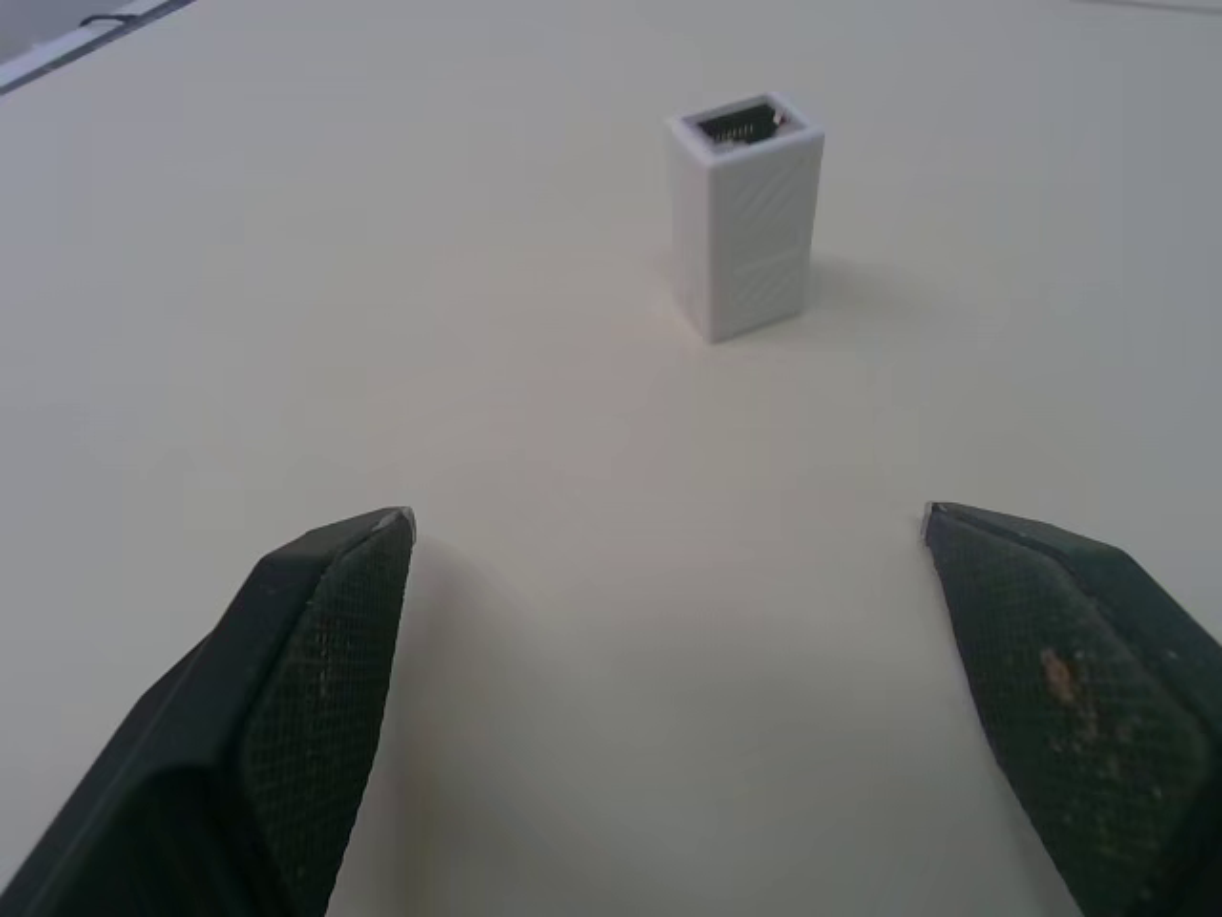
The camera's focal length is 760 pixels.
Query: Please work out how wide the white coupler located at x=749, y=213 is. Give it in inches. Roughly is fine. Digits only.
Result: 1
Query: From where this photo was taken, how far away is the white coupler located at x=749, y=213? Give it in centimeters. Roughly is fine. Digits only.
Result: 12
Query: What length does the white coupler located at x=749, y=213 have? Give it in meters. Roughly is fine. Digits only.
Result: 0.04
